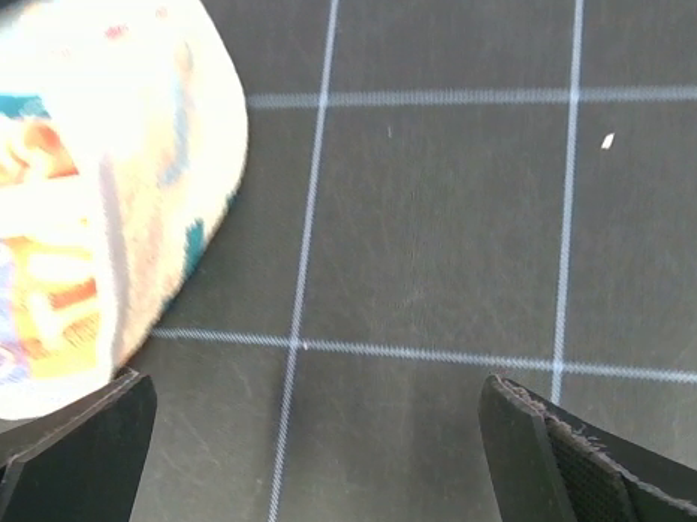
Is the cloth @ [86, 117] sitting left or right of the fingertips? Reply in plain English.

Left, I think.

